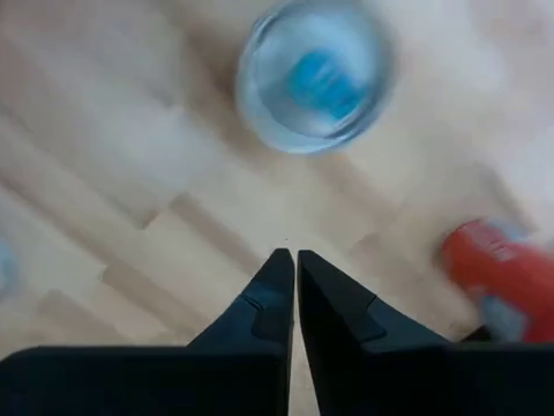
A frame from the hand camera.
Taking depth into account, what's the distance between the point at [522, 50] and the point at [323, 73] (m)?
Just about 0.213 m.
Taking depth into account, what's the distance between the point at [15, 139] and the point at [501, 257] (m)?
Just about 0.339 m.
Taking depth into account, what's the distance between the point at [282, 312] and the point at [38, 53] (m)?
Just about 0.253 m.
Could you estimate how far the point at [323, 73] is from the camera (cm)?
It's 12.9 cm away.
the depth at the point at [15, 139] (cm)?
Close to 24.9 cm.
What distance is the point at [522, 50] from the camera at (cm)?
Approximately 26.1 cm.
